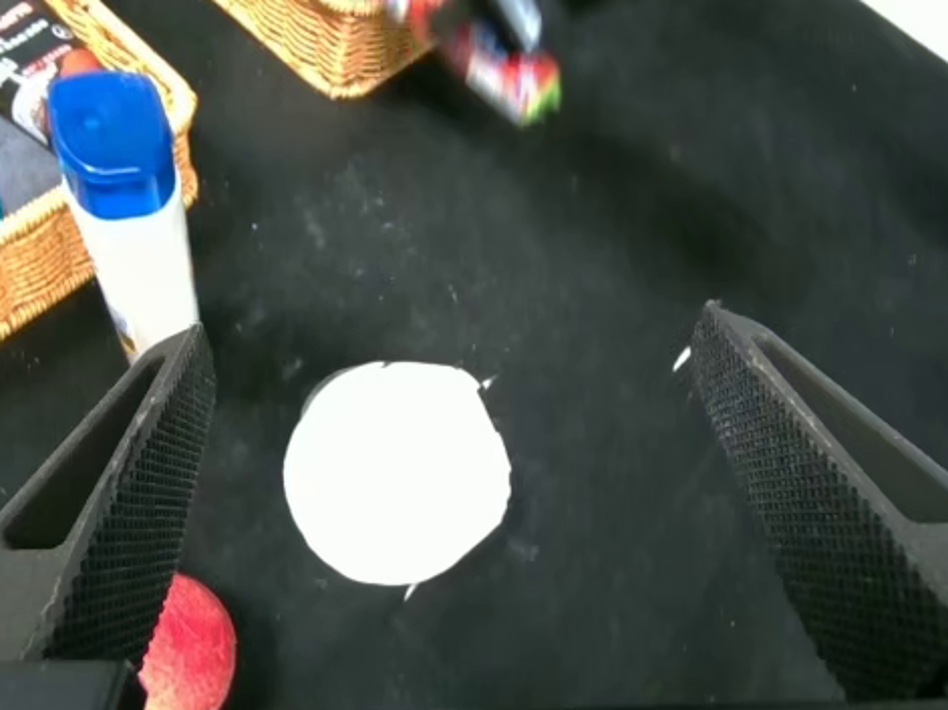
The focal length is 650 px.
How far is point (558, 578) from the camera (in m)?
0.322
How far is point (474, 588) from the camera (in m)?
0.311
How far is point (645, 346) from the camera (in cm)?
39.3
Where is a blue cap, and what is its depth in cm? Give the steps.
Location: (111, 131)
Opposite edges: (100, 70), (125, 215)
Span in the image = sqrt((125 - 100)**2 + (215 - 70)**2) = 147 px
Actual span ~ 4.3 cm
Distance from the camera = focal length * actual span / span in the image = 650 * 4.3 / 147 = 19.0 cm
